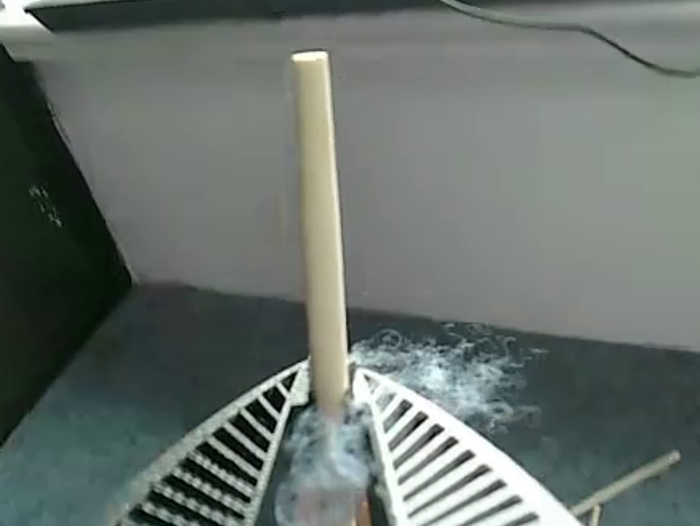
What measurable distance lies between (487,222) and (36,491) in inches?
14.29

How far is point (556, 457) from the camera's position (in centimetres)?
47.5

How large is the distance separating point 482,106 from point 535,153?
0.156 ft

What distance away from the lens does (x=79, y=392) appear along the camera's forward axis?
55.7cm

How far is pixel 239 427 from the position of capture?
0.380 feet

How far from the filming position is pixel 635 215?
48.3 centimetres

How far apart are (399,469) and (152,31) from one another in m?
0.434

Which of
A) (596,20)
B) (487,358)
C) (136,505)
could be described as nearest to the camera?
(136,505)

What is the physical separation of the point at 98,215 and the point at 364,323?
0.258m

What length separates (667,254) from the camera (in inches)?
19.52

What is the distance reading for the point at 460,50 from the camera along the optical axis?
1.429 feet

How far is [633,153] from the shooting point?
0.453 metres

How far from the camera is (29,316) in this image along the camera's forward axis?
24.30 inches

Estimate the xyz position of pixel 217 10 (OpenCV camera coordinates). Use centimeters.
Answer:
(-8.1, -15.3, 44.3)

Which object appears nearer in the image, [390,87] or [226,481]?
[226,481]

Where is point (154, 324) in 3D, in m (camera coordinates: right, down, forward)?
(-0.163, 0.051, 0.606)

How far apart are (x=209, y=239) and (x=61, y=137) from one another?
0.143 metres

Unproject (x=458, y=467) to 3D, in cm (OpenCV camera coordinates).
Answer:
(1.6, 2.9, 10.4)

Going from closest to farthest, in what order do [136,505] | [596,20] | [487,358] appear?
[136,505] → [596,20] → [487,358]

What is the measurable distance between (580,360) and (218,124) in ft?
1.039

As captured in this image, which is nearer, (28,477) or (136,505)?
(136,505)

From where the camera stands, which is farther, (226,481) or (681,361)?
(681,361)

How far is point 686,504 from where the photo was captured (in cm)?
44.8
